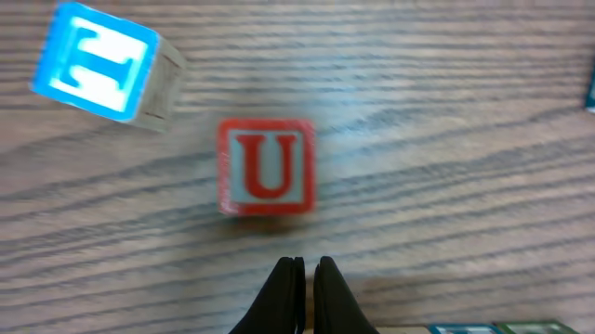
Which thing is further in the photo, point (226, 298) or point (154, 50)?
point (226, 298)

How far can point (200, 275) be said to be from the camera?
12.4cm

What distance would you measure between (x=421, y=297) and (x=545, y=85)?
0.340 ft

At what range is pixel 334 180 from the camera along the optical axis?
0.408 ft

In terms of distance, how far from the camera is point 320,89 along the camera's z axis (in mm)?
123

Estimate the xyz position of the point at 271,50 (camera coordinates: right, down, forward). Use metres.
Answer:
(-0.011, -0.047, 0.121)

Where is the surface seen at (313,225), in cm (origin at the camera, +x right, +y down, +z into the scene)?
(0.6, 2.4, 12.5)

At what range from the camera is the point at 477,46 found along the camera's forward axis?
0.12m

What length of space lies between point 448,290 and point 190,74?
14.0cm

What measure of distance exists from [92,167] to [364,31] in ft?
0.40

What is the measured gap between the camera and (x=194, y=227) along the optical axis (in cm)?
12.3

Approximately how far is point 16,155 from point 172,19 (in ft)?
0.27

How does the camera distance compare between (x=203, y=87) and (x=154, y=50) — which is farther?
(x=203, y=87)

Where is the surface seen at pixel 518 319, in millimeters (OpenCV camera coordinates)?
(95, 66, 129)

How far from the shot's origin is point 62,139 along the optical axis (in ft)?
0.39

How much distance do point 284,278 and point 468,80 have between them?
110 mm

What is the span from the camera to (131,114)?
91 mm

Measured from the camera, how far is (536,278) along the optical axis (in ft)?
0.42

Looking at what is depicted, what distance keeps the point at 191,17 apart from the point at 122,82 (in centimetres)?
4.6

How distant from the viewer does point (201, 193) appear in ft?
0.40
